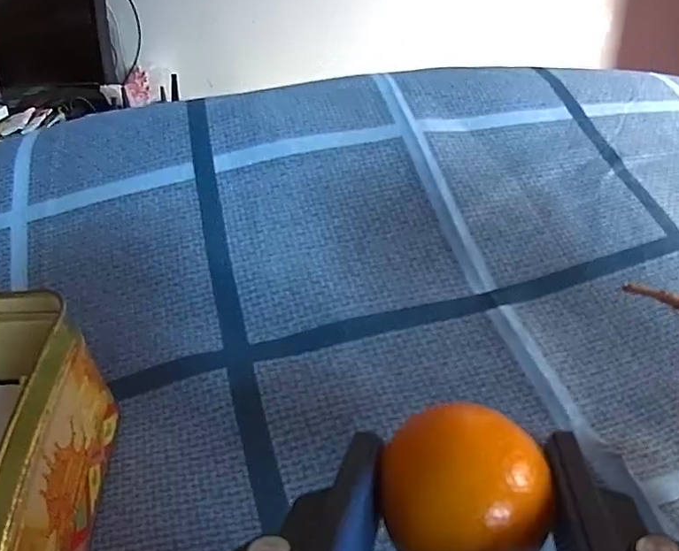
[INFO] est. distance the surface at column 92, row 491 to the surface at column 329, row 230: 14.9 centimeters.
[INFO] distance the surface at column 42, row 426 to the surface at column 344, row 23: 126.2 centimeters.
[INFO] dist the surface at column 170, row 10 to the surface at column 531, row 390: 160.1 centimeters.
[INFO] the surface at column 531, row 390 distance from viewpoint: 18.0 centimeters.
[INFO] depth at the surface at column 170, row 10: 141.8 centimeters.
